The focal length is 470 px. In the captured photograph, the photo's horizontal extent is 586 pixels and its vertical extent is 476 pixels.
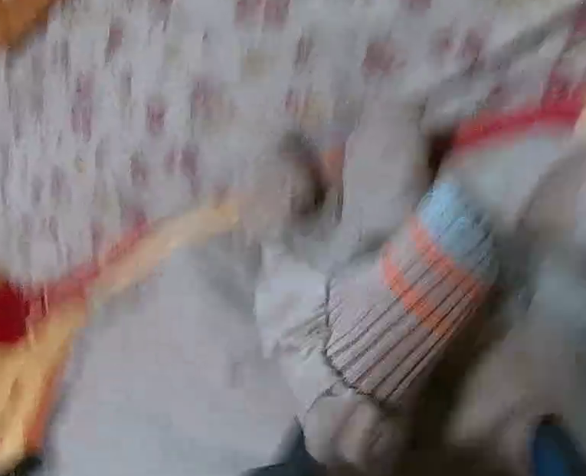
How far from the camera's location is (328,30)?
327 mm

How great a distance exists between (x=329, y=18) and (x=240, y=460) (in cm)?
29.4

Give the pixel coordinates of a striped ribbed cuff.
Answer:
(417,293)

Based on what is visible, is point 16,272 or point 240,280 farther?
point 16,272

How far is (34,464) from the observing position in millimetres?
287

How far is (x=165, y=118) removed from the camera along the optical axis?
1.373ft

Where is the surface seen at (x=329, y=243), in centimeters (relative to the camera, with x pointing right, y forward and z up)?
(2.1, 27.4, -0.3)

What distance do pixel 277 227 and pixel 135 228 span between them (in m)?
0.23

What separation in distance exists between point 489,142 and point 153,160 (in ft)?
1.00

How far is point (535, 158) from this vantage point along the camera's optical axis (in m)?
0.18

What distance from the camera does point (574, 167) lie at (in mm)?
173

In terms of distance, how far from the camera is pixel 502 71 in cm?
28.1

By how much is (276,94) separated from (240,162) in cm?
6.7

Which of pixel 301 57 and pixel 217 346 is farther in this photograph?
pixel 301 57

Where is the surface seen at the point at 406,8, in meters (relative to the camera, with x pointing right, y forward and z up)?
(0.069, 0.297, 0.163)

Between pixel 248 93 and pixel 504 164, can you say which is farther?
pixel 248 93

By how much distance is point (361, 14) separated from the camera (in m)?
0.31

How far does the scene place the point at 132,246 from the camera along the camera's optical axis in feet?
1.58
